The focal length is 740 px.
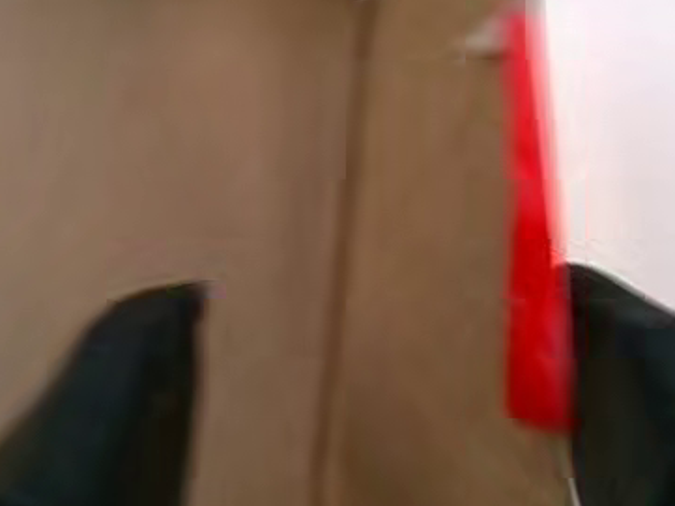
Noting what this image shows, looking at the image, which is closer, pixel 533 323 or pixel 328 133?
pixel 533 323

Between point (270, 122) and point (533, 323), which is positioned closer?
point (533, 323)

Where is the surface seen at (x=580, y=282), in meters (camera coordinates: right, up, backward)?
(0.028, -0.003, -0.084)

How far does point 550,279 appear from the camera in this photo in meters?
0.083

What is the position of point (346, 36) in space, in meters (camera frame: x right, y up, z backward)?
(0.003, 0.060, -0.206)

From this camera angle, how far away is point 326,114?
194 millimetres

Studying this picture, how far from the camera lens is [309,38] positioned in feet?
0.672

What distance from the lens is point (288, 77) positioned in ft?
0.652

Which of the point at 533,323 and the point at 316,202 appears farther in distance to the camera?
the point at 316,202

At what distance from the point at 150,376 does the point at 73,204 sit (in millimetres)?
114

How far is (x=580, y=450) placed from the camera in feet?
0.257

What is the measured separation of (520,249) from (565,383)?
0.017m

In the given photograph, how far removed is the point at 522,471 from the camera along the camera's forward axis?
84 millimetres

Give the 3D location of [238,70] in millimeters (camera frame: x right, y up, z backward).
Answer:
(-26, 49, -198)

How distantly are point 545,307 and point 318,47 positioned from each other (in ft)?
0.458

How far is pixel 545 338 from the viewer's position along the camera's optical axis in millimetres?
81

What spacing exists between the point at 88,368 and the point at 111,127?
5.00 inches

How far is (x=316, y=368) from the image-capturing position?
163 millimetres

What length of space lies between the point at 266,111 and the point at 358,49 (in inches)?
1.24

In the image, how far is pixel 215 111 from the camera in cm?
19.2

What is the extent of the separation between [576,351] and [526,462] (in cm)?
1.4
